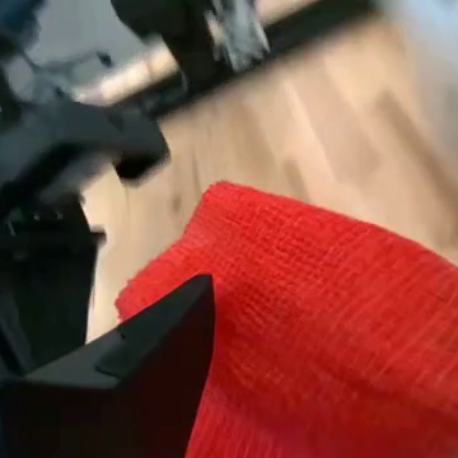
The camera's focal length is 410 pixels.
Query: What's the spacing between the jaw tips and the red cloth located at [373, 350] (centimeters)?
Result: The gap between the jaw tips and the red cloth located at [373, 350] is about 2.6 centimetres.
